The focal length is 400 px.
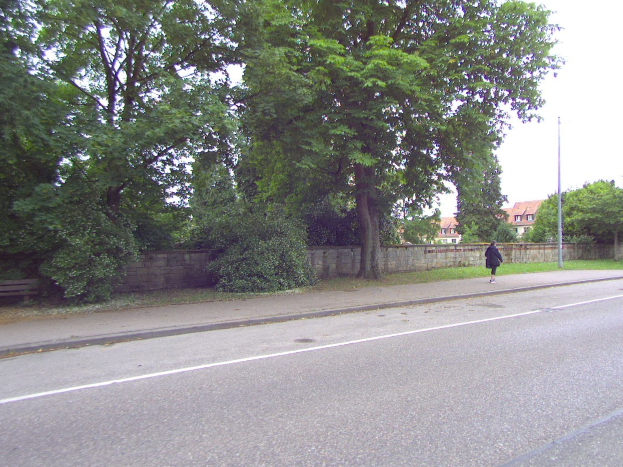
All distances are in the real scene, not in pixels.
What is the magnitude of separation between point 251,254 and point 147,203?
585 cm

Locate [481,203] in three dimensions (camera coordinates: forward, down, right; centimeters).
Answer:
(5993, -423, 2478)

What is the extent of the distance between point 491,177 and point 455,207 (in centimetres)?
652

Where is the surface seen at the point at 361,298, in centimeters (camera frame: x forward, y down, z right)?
(1101, 169, 133)

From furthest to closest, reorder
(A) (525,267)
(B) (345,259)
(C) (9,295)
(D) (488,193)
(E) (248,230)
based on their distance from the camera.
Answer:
1. (D) (488,193)
2. (A) (525,267)
3. (B) (345,259)
4. (E) (248,230)
5. (C) (9,295)

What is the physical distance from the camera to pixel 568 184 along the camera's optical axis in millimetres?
38019

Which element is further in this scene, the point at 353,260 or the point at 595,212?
the point at 595,212

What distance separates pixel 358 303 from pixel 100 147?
696 cm

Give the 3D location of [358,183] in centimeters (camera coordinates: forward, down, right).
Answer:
(1609, -191, 184)

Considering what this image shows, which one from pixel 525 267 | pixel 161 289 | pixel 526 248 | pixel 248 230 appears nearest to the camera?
pixel 161 289

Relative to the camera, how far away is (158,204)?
53.6ft

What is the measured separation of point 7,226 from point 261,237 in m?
7.14

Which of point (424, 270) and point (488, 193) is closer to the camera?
point (424, 270)

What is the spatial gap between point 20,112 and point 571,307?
499 inches

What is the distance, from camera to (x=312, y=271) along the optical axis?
14.5 metres

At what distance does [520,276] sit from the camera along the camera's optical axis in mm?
17003

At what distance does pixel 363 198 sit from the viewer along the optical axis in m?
16.3

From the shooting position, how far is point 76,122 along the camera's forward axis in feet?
32.0

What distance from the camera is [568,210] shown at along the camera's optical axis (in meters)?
32.0

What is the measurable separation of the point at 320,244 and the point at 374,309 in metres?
7.87

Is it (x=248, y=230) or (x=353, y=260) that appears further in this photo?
(x=353, y=260)

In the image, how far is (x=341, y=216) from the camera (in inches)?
727

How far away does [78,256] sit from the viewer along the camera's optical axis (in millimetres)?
9744
